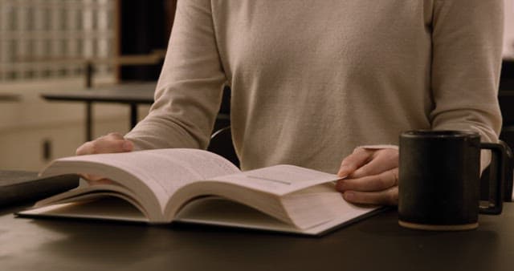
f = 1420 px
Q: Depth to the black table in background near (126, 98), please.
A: It's about 366 centimetres away.
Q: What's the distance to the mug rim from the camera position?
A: Maybe 151 centimetres.
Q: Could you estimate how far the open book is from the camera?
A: Approximately 150 centimetres.
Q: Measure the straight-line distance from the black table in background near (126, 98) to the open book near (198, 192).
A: Close to 218 centimetres.
